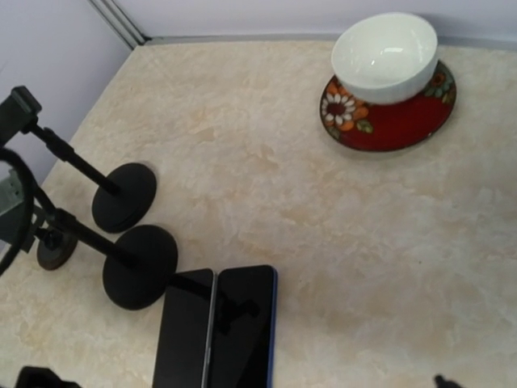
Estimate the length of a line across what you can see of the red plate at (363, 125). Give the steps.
Real size ≈ 15.3 cm
Edges: (321, 119), (455, 100)
Size in the image = √((455 - 321)² + (119 - 100)²) = 135 px
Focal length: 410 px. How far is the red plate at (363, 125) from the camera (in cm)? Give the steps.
Depth = focal length × real size / size in the image = 410 × 15.3 / 135 = 46.5 cm
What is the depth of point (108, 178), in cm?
61.0
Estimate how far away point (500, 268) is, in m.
0.331
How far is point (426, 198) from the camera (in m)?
0.395
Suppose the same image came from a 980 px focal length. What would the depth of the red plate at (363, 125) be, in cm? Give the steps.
Depth = focal length × real size / size in the image = 980 × 15.3 / 135 = 111.1 cm
